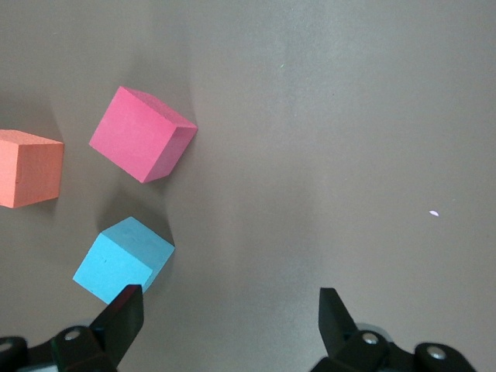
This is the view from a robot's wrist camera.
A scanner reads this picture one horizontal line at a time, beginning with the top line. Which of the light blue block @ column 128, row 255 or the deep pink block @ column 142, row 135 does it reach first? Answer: The deep pink block.
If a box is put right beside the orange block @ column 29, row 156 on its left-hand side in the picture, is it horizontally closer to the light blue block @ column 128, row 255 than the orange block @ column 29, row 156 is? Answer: No.
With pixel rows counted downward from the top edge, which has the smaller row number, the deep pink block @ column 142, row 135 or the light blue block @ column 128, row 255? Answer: The deep pink block.
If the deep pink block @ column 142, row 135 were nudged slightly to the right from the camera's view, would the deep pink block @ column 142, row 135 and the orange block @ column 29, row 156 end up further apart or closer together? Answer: Further apart.
